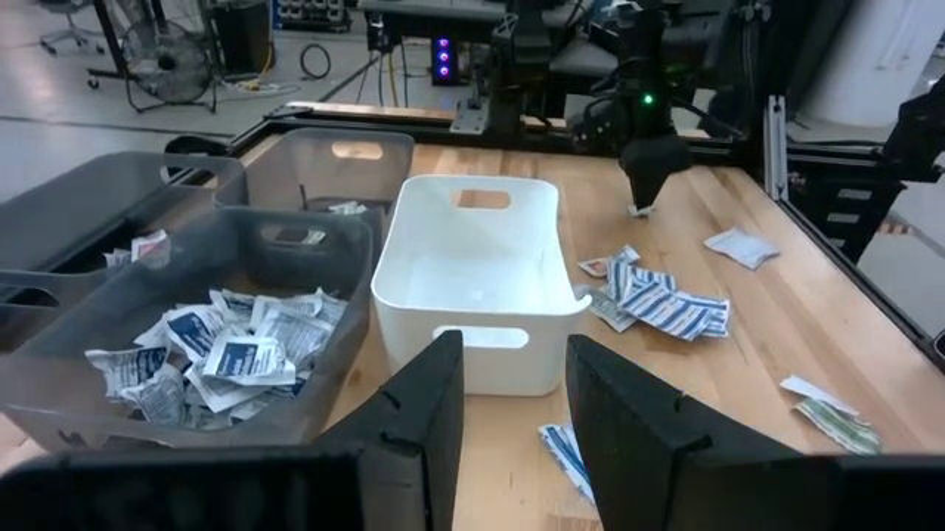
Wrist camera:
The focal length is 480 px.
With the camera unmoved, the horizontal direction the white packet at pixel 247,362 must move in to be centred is right.
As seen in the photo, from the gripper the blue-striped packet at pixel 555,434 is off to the right.
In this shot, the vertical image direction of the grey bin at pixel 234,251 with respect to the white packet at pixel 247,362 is up.
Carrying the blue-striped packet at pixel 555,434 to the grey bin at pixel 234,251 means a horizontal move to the left in the frame.
